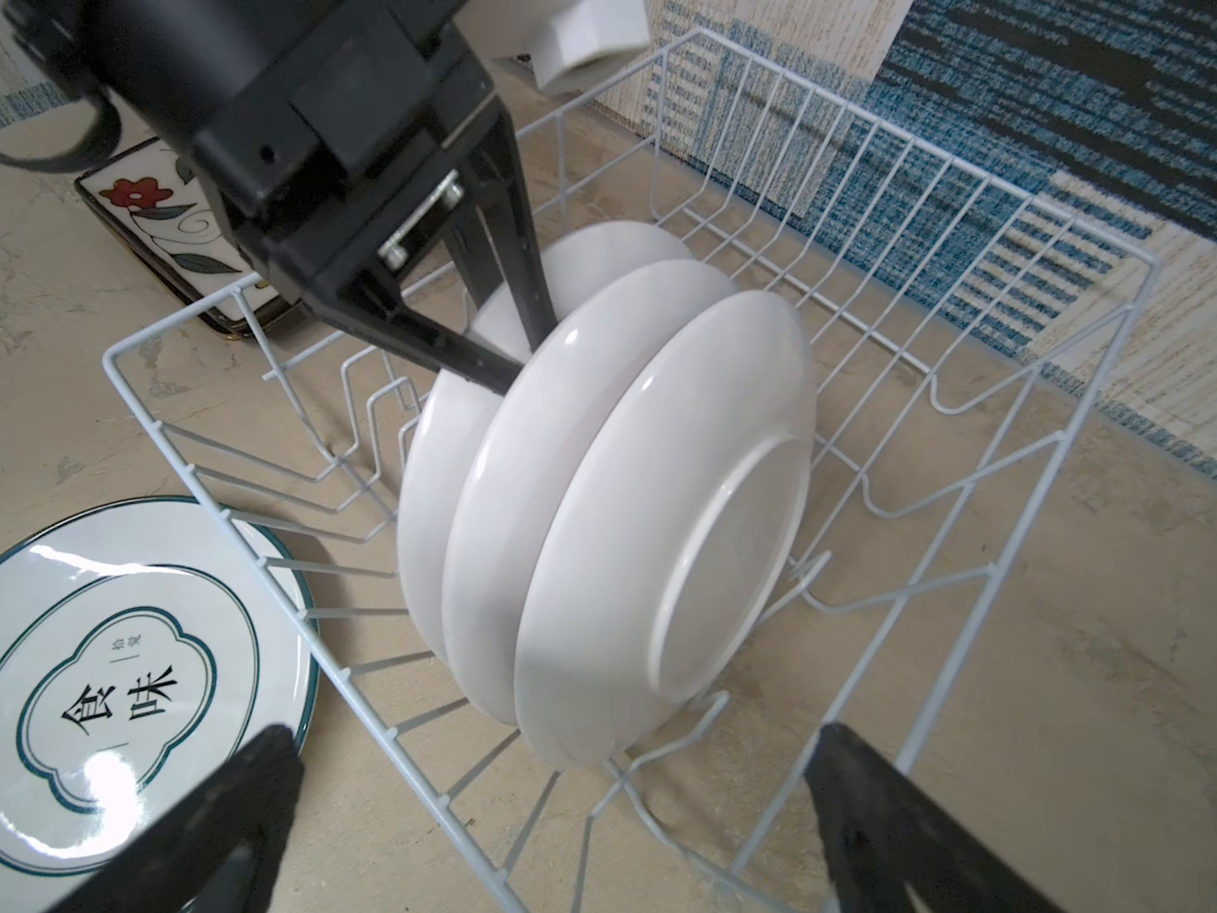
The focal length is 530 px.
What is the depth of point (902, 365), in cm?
41.0
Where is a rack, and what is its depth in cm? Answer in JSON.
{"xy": [915, 255], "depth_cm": 45.3}
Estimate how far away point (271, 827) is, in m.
0.09
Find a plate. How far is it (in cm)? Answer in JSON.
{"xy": [582, 368], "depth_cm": 16.2}
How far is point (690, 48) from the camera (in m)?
0.49
